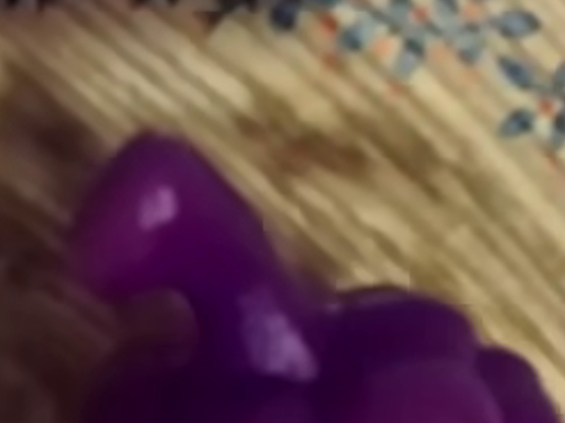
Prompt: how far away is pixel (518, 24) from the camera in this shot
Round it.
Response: 17 cm.

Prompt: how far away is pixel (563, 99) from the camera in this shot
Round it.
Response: 18 cm.

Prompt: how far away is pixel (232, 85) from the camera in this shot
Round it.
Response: 17 cm.

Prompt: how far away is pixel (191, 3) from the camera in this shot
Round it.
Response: 16 cm.

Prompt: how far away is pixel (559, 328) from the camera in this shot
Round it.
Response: 19 cm.

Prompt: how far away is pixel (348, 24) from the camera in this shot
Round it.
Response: 17 cm.

